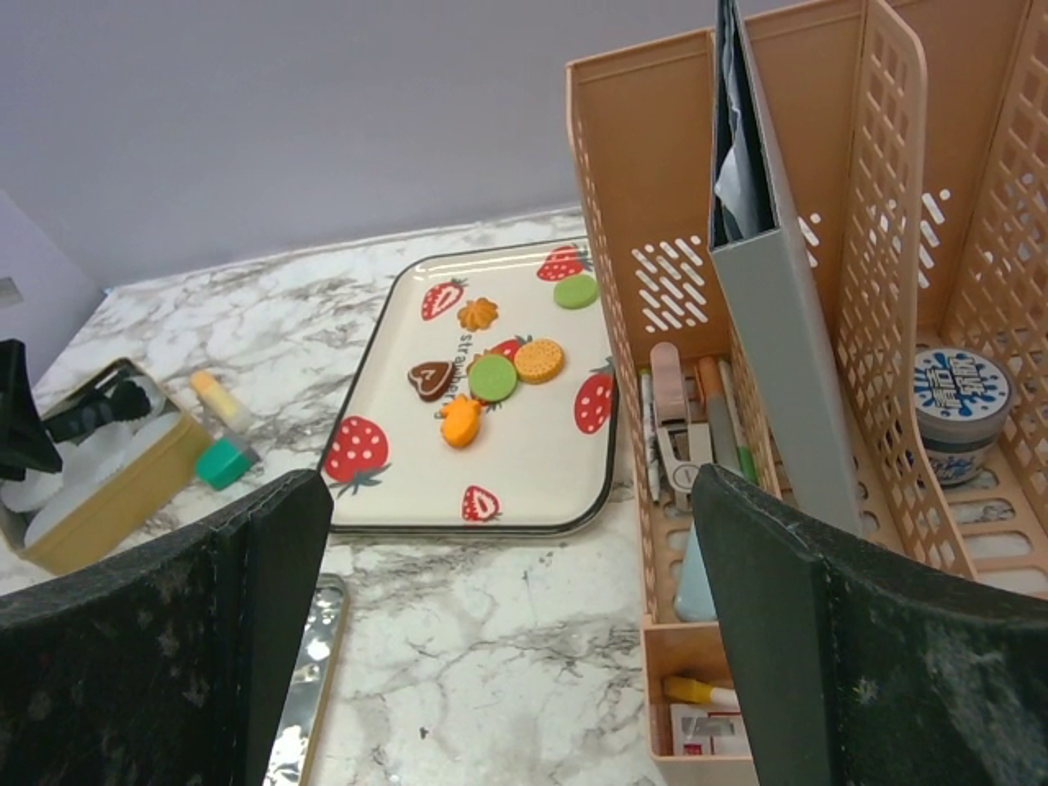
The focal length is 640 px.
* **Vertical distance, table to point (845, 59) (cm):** 24.1
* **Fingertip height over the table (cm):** 30.3
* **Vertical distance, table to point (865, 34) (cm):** 25.4
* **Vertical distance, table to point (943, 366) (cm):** 7.6
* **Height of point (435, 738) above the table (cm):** 0.0
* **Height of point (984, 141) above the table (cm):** 17.3
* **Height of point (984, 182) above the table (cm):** 14.9
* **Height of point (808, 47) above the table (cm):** 25.1
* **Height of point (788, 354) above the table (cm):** 26.1
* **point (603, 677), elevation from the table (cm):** 0.0
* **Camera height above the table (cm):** 42.2
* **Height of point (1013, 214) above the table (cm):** 14.8
